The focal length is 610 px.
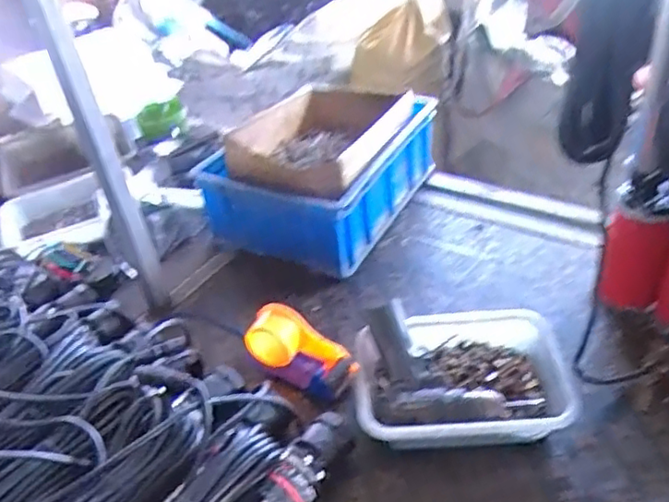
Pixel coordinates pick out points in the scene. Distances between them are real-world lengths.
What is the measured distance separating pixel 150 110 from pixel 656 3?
1247 millimetres

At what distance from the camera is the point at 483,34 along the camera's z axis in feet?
7.541

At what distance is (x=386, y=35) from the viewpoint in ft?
8.154

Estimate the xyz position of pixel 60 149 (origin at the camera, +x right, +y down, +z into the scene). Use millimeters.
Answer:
(-621, -231, 1392)

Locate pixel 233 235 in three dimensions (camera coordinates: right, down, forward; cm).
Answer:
(-18.3, -2.8, 111.9)

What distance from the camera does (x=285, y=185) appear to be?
1.024 metres

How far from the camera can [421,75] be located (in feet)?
8.105

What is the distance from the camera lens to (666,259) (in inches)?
32.71

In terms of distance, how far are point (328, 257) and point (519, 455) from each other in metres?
0.448

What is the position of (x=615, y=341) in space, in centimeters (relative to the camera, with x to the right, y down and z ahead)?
(40.5, 13.1, 88.4)

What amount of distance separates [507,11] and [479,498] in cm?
202.6

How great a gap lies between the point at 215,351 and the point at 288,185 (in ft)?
0.959

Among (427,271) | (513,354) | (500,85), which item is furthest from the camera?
(500,85)

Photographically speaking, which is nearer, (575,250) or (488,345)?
(488,345)

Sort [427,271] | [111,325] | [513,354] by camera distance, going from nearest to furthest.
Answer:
1. [513,354]
2. [111,325]
3. [427,271]

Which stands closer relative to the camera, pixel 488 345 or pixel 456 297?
pixel 488 345

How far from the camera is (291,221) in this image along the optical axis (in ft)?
3.381

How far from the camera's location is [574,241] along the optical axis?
1049mm

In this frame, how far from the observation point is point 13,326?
849mm

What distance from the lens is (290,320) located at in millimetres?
854

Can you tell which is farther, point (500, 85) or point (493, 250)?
point (500, 85)

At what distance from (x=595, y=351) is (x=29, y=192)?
3.552 ft

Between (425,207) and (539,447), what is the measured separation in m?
0.564
